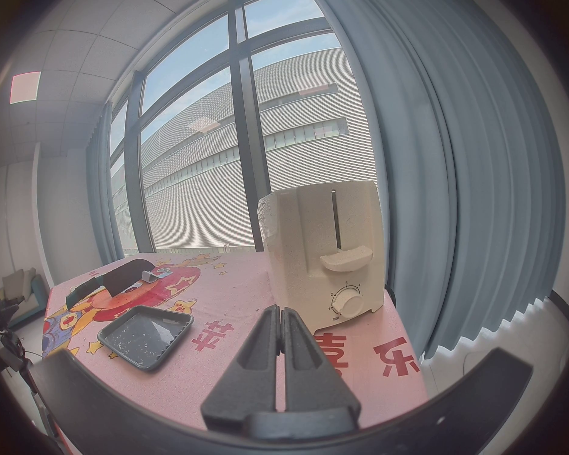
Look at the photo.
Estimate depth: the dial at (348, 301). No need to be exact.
About 14 centimetres
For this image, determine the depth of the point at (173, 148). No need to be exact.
About 102 centimetres
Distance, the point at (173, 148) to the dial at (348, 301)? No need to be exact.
About 148 centimetres
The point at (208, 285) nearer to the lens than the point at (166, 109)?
Yes
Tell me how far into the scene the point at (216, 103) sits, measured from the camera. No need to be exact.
About 83 centimetres
